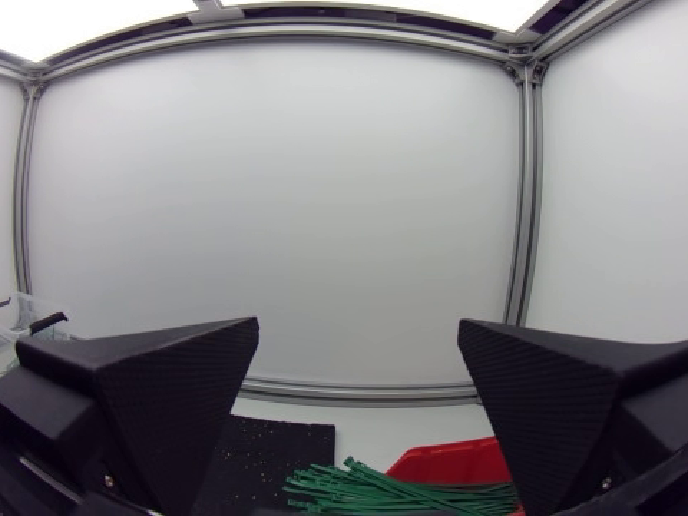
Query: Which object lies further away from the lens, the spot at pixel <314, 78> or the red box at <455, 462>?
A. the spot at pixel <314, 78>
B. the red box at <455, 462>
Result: A.
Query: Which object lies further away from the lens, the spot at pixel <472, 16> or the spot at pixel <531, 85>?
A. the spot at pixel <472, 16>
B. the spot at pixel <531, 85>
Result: B.
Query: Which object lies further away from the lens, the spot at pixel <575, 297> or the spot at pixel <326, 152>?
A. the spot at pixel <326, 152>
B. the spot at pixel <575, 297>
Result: A.
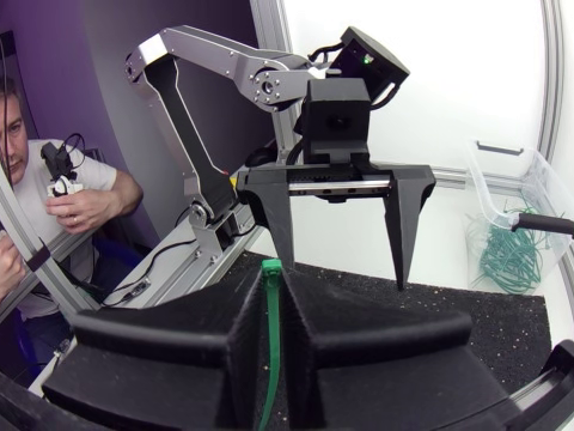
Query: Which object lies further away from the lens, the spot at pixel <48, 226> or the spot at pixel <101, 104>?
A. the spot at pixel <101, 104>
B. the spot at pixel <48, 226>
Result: A.
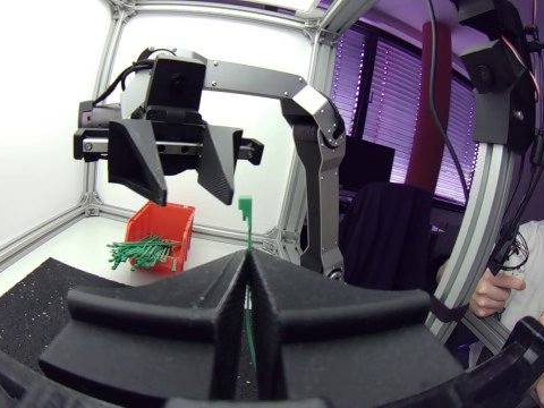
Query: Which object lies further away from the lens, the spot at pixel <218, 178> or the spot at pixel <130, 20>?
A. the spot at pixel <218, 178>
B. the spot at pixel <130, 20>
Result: B.
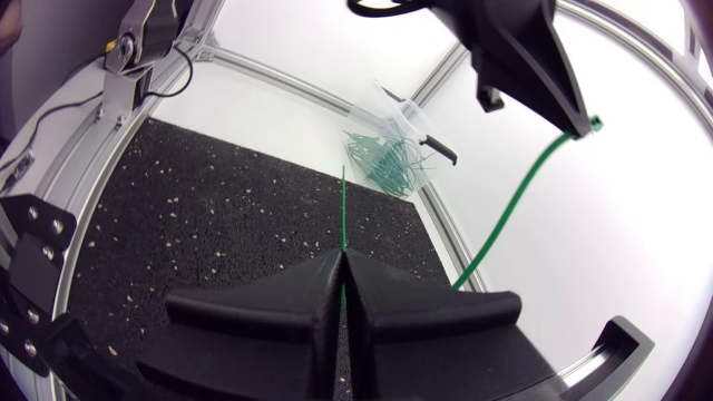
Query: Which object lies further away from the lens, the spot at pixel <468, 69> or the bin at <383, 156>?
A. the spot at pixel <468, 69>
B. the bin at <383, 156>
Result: A.
